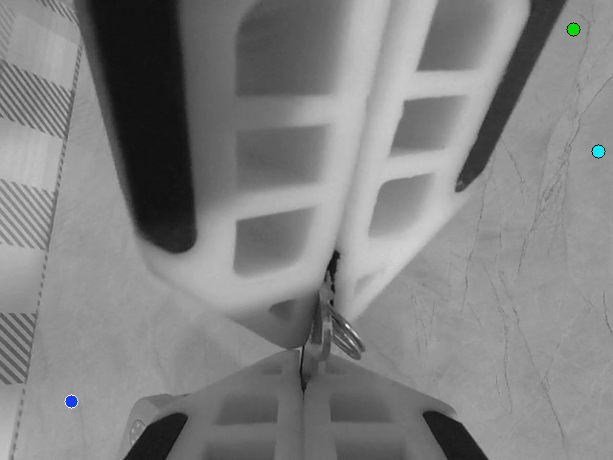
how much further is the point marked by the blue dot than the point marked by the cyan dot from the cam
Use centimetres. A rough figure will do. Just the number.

21

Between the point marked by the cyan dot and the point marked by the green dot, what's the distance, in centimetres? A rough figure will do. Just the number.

7

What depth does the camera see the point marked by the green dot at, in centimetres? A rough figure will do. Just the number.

20

